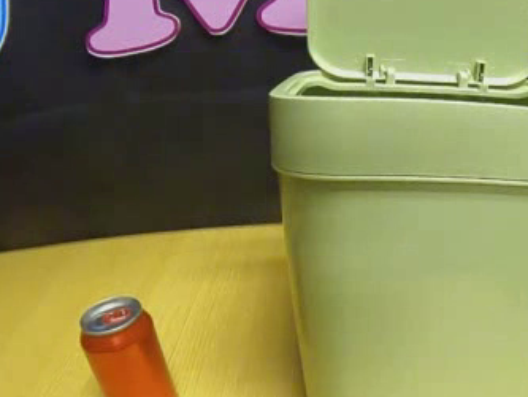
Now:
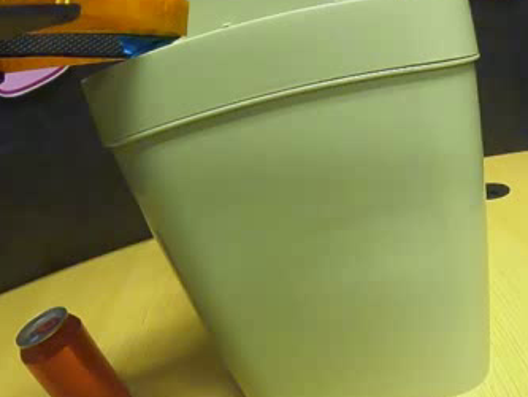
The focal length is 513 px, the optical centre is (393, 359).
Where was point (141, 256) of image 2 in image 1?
[184, 244]
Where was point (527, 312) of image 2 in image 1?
out of view
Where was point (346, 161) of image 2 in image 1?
[507, 253]
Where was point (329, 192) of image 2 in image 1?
[482, 276]
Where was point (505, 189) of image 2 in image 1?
out of view
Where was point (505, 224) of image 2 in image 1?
out of view
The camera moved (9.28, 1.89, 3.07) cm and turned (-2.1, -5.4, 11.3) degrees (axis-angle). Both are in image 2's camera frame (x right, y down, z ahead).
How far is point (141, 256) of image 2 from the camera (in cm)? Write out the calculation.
In image 1: (184, 244)
Lens distortion: too large to triangulate
Depth by eye ≈ 65.4 cm
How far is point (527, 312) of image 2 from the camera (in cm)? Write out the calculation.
In image 1: out of view, so can't triangulate
Depth by eye ≈ 39.8 cm
